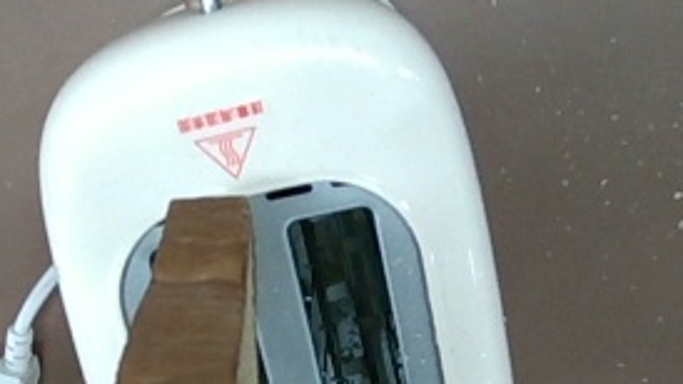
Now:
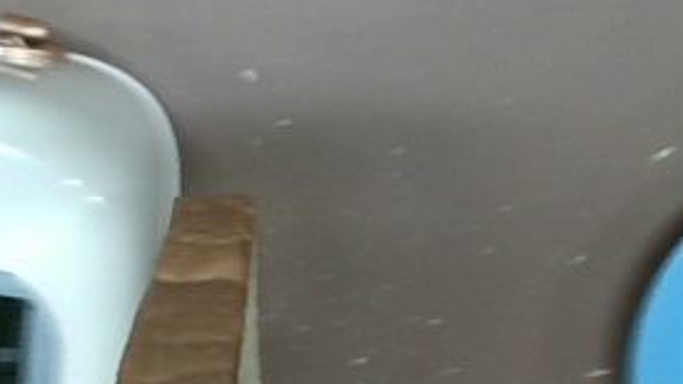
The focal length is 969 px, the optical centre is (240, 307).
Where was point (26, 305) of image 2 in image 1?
[365, 212]
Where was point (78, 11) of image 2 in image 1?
out of view
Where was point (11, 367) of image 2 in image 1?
[364, 287]
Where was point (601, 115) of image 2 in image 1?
out of view
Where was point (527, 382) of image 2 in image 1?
out of view
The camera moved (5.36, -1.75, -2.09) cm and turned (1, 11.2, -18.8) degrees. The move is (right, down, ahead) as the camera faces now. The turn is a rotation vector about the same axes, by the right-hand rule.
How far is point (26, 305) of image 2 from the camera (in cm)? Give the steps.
In image 1: (365, 212)
Lens distortion: small
Without the rotation = (365, 212) rotated by (-1, -11.2, 18.8) degrees = (199, 244)
Shift in x = 199 - 26 = 173 px
Pixels from centre = 199 - 240 = -41 px
Depth = (focal length * move right - pixels from centre * move ahead) / shift = (969 * 5.36 - (-41) * (-2.09)) / 173 = (5193.84 - 85.69) / 173 = 5108.15 / 173 = 29.5 cm
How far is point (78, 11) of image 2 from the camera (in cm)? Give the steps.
In image 1: out of view, so can't triangulate
Depth by eye ≈ 42.7 cm
